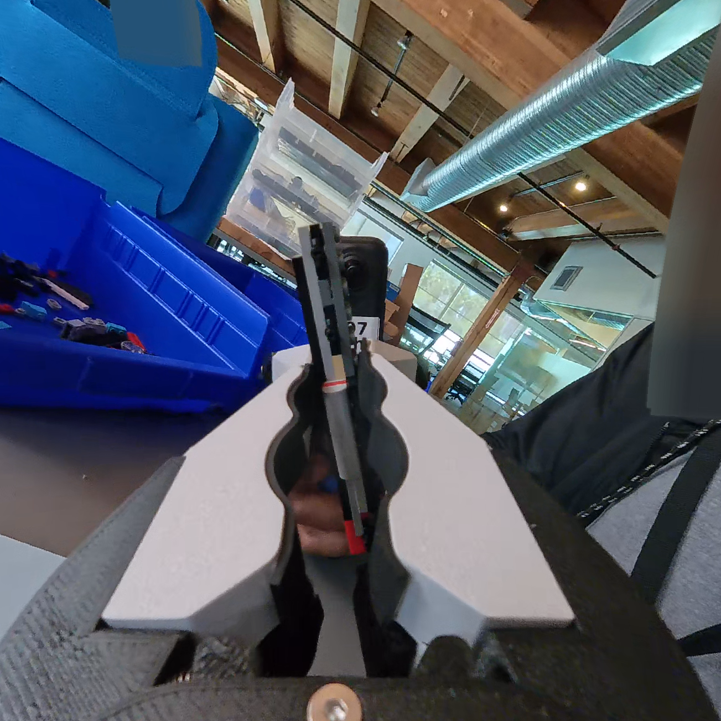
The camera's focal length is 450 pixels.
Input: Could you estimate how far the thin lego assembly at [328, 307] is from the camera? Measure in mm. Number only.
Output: 140
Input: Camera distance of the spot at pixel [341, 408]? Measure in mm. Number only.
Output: 139
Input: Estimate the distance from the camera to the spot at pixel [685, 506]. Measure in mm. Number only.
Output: 271
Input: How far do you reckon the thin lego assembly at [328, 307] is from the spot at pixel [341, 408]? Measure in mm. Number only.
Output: 32
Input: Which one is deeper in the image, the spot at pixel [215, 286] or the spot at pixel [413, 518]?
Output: spot at pixel [215, 286]
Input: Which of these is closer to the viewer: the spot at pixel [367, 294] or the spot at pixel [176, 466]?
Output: spot at pixel [176, 466]
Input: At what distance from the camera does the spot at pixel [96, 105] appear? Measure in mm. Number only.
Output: 524
